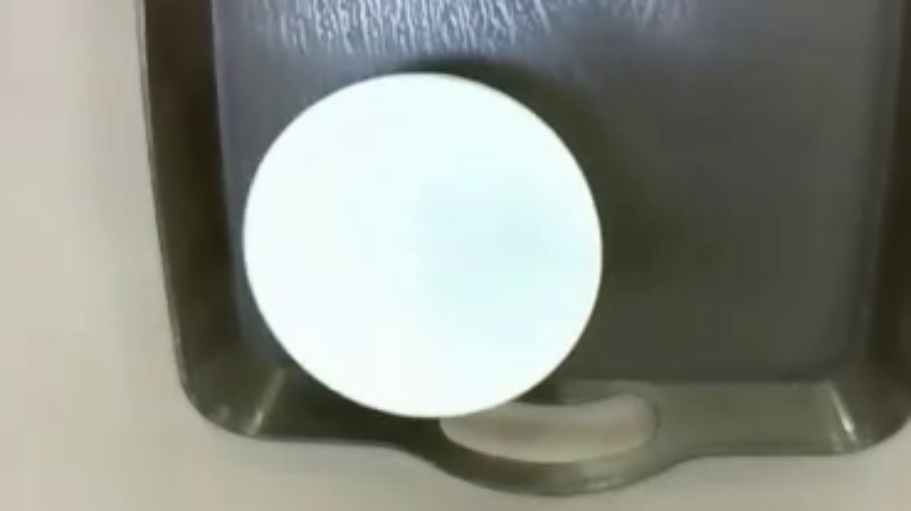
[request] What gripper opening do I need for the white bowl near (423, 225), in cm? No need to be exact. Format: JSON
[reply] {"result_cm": 11}
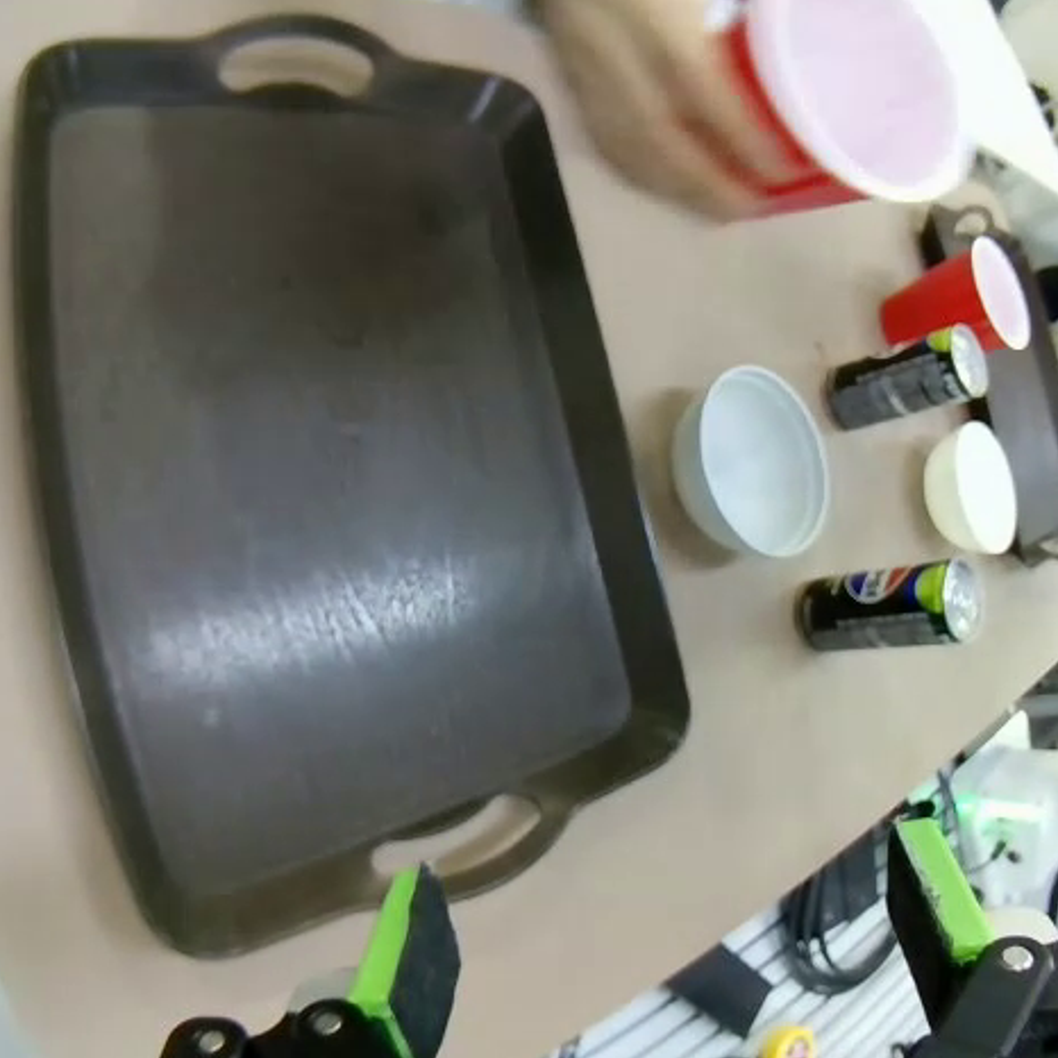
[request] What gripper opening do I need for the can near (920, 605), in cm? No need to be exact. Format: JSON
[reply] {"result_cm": 5}
